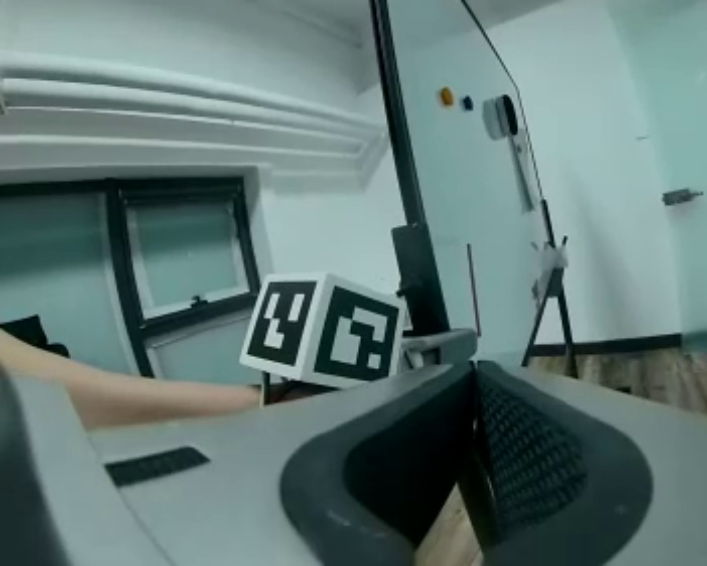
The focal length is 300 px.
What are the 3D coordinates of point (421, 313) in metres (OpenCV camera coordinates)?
(0.066, 0.031, 0.306)

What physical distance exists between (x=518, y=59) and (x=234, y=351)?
292.5 centimetres

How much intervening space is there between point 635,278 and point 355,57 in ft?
10.450

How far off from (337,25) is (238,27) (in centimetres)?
104.4

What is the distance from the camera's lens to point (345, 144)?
2.661 m

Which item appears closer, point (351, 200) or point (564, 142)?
point (564, 142)

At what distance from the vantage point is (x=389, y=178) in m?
2.599

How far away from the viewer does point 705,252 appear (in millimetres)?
965

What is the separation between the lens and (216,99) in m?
1.562

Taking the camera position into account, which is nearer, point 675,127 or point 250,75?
point 675,127

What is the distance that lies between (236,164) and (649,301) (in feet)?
9.512

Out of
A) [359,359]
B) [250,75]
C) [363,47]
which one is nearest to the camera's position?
[359,359]

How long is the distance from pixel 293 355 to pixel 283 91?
2560 mm

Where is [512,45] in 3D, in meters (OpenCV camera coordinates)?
(0.986, -1.643, 1.481)

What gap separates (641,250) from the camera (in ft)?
4.164

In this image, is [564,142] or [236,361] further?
[236,361]

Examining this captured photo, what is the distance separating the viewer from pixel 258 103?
1.693 metres

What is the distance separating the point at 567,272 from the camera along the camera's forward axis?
1.679m

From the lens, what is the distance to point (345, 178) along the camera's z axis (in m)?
2.693

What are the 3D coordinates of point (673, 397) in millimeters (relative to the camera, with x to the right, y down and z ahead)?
(1521, 725, 992)

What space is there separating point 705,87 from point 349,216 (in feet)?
9.304

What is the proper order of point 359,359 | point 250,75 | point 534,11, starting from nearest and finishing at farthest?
point 359,359
point 534,11
point 250,75

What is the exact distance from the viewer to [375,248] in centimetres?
290.5
